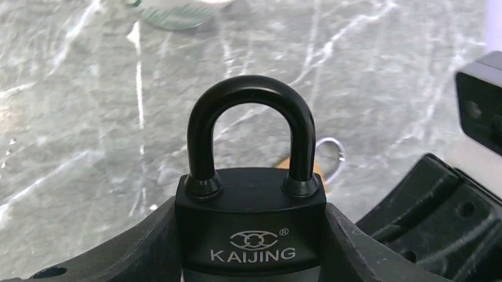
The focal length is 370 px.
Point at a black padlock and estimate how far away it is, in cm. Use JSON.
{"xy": [249, 221], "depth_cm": 12.0}
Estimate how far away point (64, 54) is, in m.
0.307
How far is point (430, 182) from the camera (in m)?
0.176
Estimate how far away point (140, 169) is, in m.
0.346
